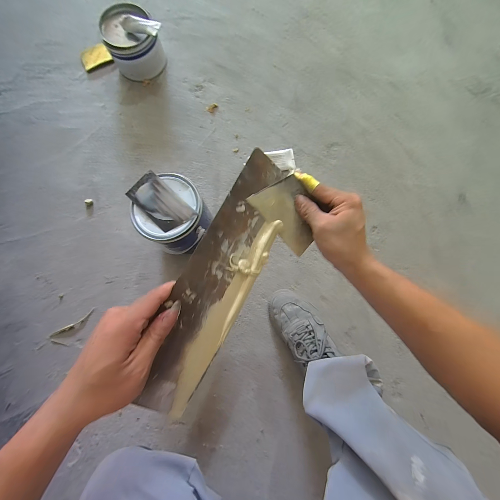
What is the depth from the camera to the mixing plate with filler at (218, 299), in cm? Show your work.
Opposite edges: (278, 168), (143, 407)
Actual size across the view: about 33.5 cm
Apparent size = sqrt((278 - 143)^2 + (407 - 168)^2) = 274 px
Focal length: about 230 px
Distance from the camera = focal length * actual size / apparent size = 230 * 33.5 / 274 = 28.1 cm
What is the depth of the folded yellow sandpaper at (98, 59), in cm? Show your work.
Opposite edges: (81, 63), (108, 51)
Actual size across the view: about 9.5 cm
Apparent size = sqrt((108 - 81)^2 + (63 - 51)^2) = 30 px
Distance from the camera = focal length * actual size / apparent size = 230 * 9.5 / 30 = 72.8 cm
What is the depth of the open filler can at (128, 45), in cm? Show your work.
Opposite edges: (120, 3), (144, 81)
Actual size across the view: about 24.5 cm
Apparent size = sqrt((144 - 120)^2 + (81 - 3)^2) = 82 px
Distance from the camera = focal length * actual size / apparent size = 230 * 24.5 / 82 = 68.7 cm
